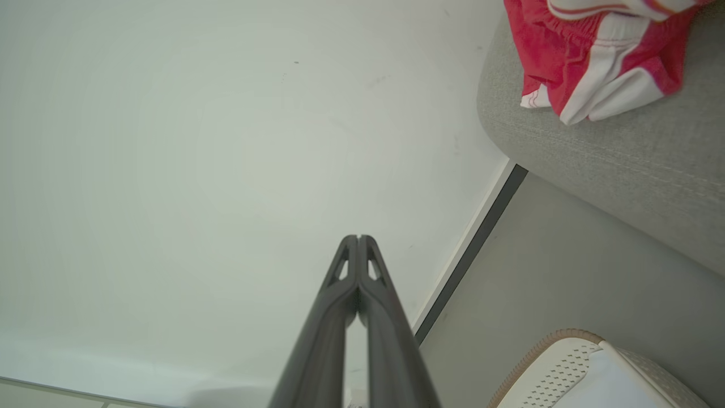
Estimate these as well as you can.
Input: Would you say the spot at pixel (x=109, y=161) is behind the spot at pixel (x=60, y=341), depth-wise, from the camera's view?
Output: no
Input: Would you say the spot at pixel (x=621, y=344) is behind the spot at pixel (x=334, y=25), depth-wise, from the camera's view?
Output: no
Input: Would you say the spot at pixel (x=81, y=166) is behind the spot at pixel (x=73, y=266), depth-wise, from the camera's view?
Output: no
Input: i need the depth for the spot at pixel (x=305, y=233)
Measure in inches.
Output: It's 28.4 inches away.
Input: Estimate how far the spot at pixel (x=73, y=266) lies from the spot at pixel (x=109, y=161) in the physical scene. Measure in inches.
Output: Looks like 13.8 inches.
